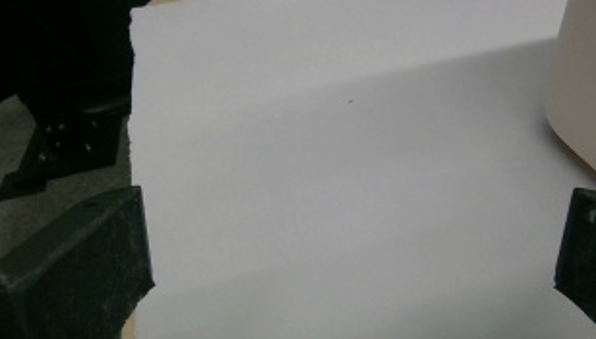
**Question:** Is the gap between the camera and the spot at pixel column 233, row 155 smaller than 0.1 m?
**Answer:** No

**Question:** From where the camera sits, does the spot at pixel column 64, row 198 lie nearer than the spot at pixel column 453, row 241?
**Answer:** No

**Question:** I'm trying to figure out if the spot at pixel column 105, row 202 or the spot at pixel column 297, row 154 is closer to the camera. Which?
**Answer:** The spot at pixel column 105, row 202

